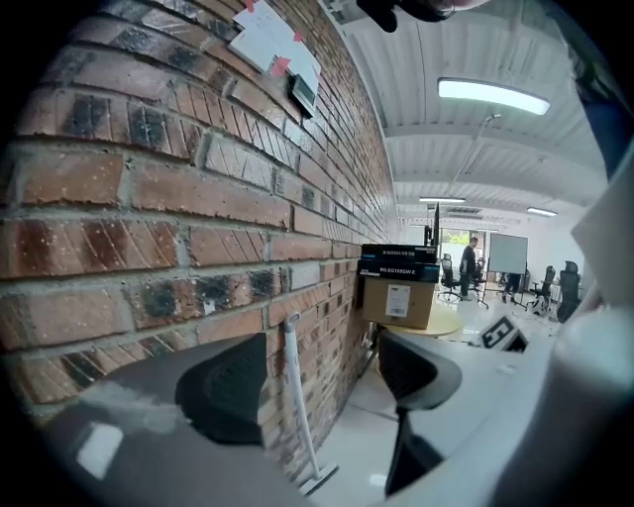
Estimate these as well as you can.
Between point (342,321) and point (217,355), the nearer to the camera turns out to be point (217,355).
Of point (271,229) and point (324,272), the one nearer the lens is point (271,229).
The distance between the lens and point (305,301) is 34.8 cm.
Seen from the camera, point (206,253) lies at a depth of 15.5 cm.
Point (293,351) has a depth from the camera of 27.5 cm.
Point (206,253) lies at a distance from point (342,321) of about 54.9 cm.
